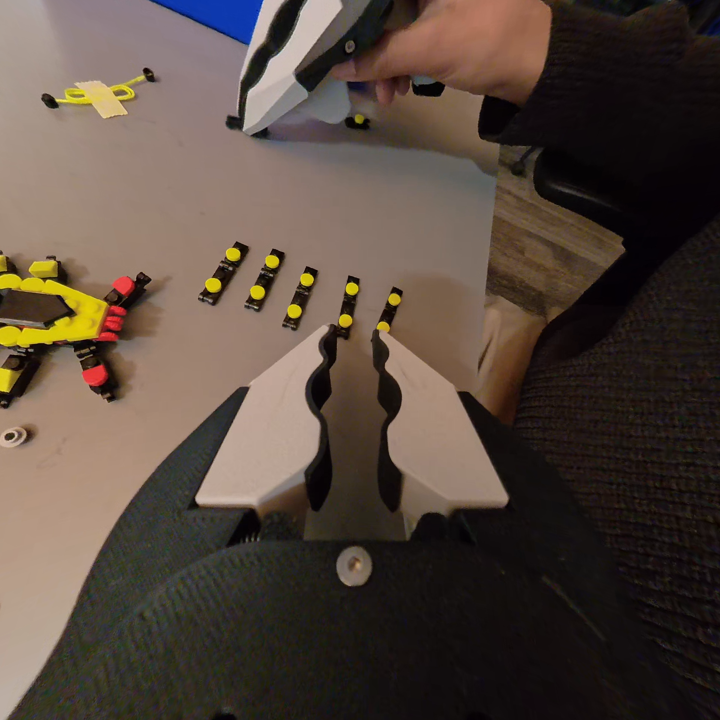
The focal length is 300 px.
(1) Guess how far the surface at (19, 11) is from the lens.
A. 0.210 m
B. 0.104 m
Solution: A.
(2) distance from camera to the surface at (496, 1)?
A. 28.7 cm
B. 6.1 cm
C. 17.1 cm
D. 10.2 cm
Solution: C.
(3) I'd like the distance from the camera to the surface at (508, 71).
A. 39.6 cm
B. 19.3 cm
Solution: B.
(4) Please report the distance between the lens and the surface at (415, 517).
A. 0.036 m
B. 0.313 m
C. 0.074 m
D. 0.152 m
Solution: C.
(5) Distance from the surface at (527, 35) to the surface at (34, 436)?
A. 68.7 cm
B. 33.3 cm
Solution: B.
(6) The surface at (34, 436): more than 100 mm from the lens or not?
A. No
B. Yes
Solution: B.
